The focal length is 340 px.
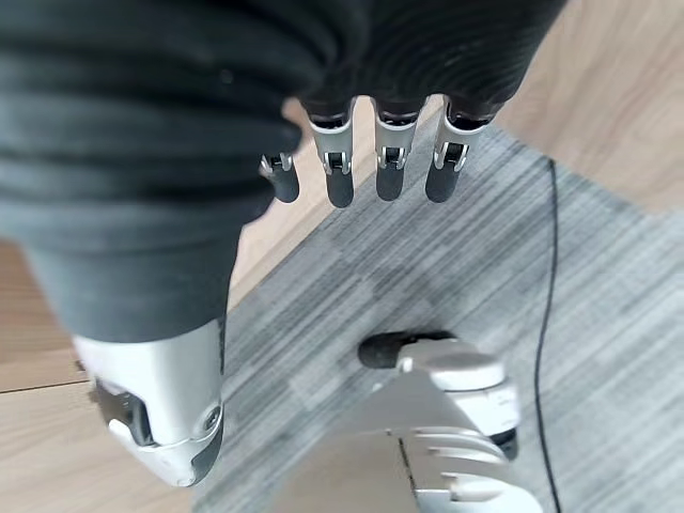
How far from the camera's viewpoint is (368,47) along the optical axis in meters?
0.06

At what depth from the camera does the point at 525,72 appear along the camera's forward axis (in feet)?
0.28

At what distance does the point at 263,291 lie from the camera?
73.4 centimetres

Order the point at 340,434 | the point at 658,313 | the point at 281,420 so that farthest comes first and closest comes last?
the point at 281,420, the point at 658,313, the point at 340,434

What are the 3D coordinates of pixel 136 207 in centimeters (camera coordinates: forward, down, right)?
(4.6, -0.9, -2.6)

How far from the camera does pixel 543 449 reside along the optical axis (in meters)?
0.54

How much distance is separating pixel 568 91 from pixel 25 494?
0.87 meters

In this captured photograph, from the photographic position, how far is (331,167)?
164mm

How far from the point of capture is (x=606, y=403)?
1.719 ft

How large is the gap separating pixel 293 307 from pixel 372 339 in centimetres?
17.8

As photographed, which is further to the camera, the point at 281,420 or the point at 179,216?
the point at 281,420

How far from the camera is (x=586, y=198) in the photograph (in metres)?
0.57

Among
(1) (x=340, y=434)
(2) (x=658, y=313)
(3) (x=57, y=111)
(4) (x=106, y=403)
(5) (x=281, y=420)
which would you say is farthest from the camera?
(5) (x=281, y=420)

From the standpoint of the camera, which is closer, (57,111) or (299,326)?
(57,111)

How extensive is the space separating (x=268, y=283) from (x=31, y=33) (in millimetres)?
705

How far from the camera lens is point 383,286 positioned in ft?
2.15

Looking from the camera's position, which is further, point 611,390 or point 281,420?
point 281,420

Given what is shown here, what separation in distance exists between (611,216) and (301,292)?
56.1 centimetres

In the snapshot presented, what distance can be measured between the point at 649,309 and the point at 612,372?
114 millimetres

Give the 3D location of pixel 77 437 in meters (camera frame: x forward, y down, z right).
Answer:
(0.523, 0.258, -0.388)

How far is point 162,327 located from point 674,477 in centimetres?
75.2

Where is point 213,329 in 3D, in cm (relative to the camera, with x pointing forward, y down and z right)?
(7.7, 1.3, -2.6)

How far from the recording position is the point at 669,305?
517 mm
